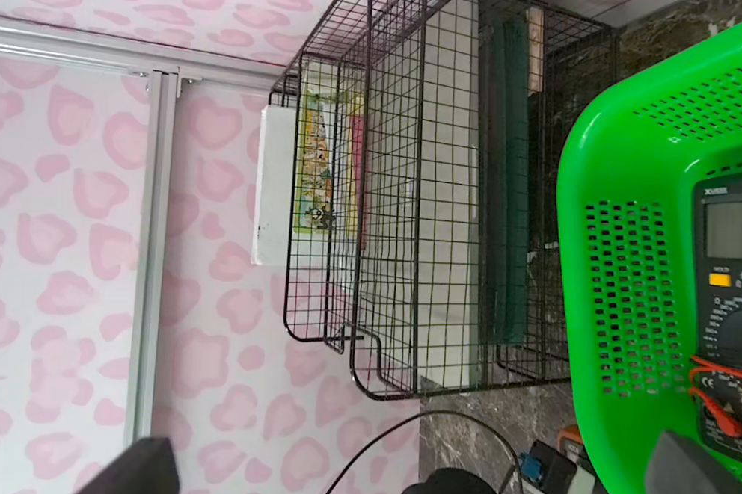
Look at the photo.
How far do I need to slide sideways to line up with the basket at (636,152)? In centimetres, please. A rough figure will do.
Right by 17 centimetres.
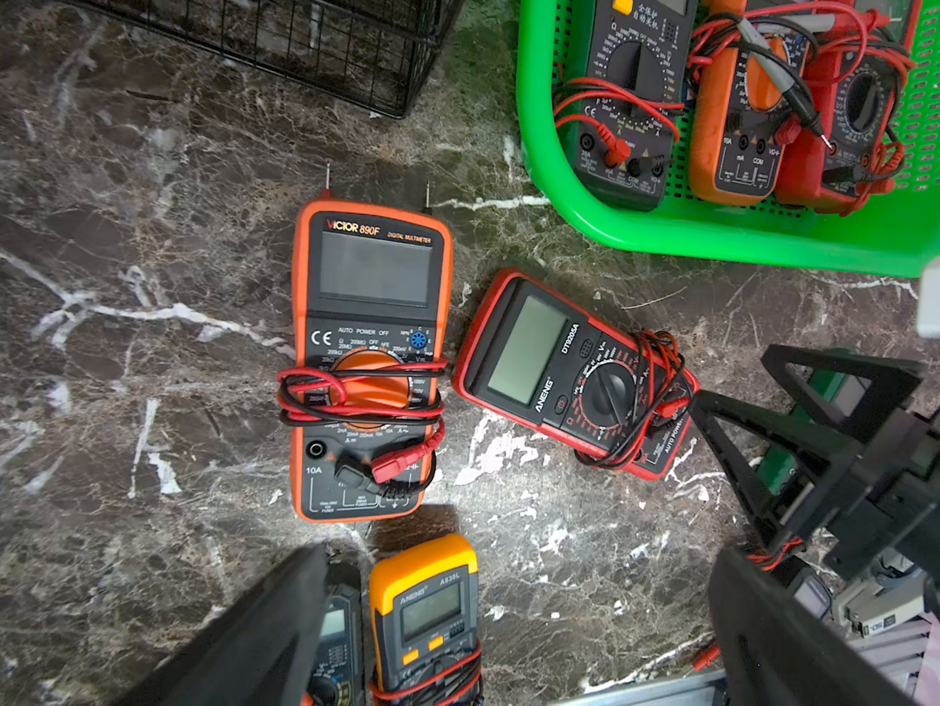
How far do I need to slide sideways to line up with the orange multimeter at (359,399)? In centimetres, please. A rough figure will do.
Left by 9 centimetres.
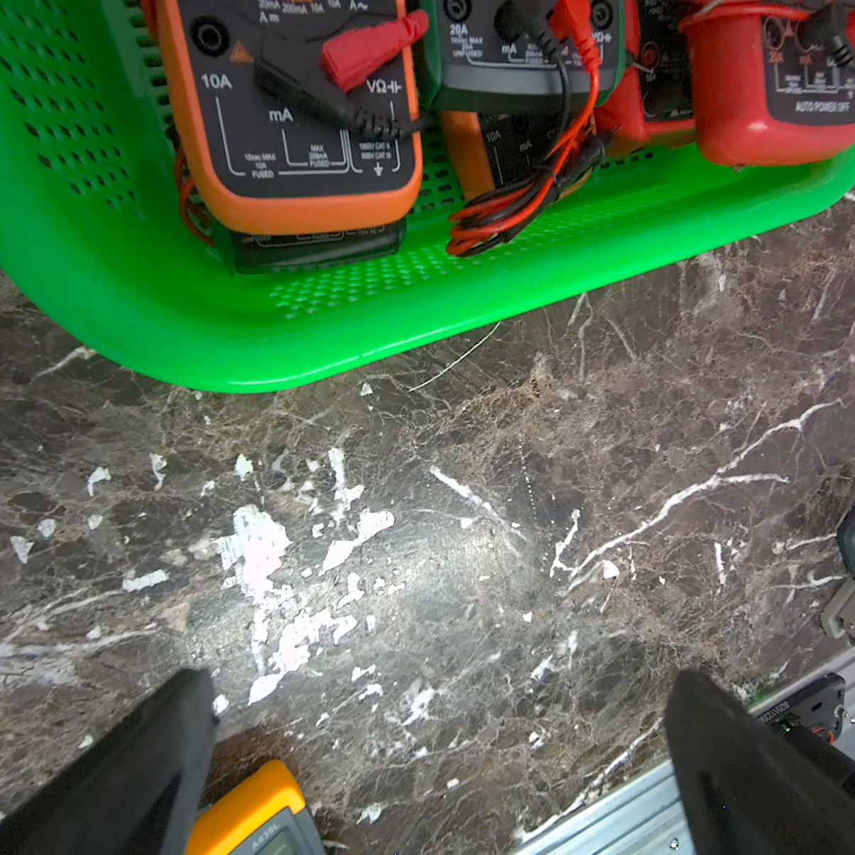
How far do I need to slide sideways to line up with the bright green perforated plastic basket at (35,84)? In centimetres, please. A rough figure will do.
Left by 12 centimetres.
